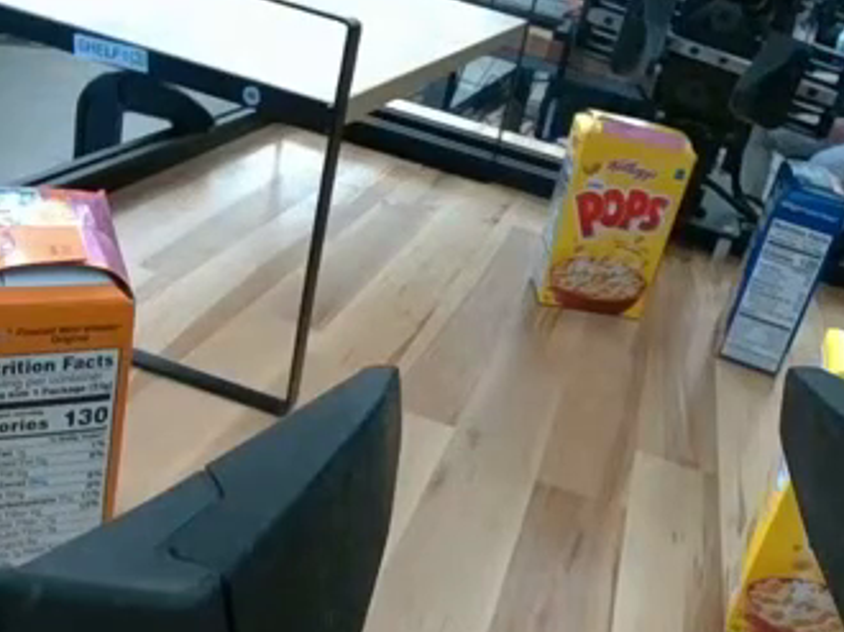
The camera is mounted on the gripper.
lateral gap from the gripper to the orange box located at (42, 303) (centimeters; count right as positive) ... -12.9
lateral gap from the gripper to the blue cereal box located at (804, 218) (centimeters; positive means right) ... 15.5
lateral gap from the gripper to the yellow cereal box located at (627, 165) (centimeters; positive means right) ... 5.1
the yellow cereal box located at (627, 165) forward offset from the jaw tips along the tool axis (centimeters) ... 41.1
